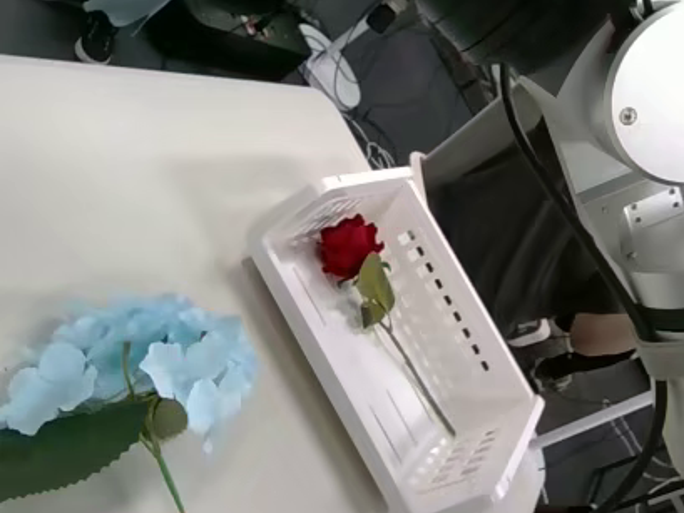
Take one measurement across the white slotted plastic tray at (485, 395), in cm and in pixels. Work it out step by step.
Real size ≈ 36.1 cm
Opposite edges: (313, 186), (490, 500)
Size in pixels = sqrt((490 - 313)^2 + (500 - 186)^2) = 360 px
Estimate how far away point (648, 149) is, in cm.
23.8
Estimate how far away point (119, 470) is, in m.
0.459
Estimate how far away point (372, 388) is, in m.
0.753
